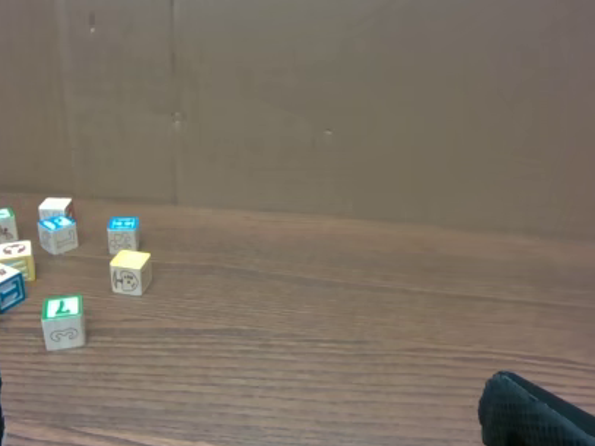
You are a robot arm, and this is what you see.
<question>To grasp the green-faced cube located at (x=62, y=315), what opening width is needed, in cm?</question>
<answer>3.1</answer>
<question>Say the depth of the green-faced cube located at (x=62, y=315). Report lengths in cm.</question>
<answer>36.8</answer>
